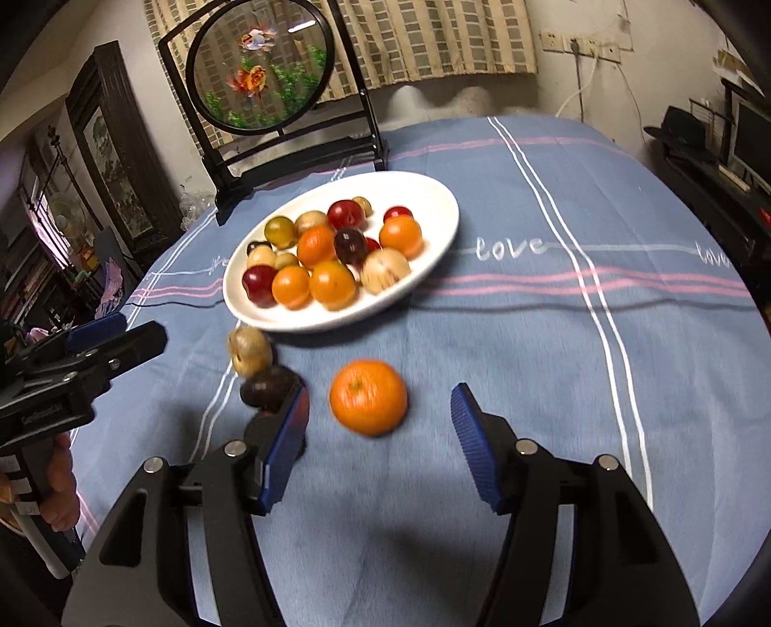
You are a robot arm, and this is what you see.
Operator: To move the dark fruit seen at (269, 389) farther from the frame's centre, would a right or left pan of the camera help? Answer in JSON.
Robot: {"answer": "right"}
Operator: After a left-right flip of the image, is the orange seen at (368, 404) to the left or right of the tan fruit seen at (249, 349)? Answer in JSON.
Robot: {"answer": "left"}
Operator: Would the tan fruit seen at (249, 349) be in the half of this photo touching the neighbouring image if the neighbour went on the left? Answer in JSON.
Robot: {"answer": "yes"}
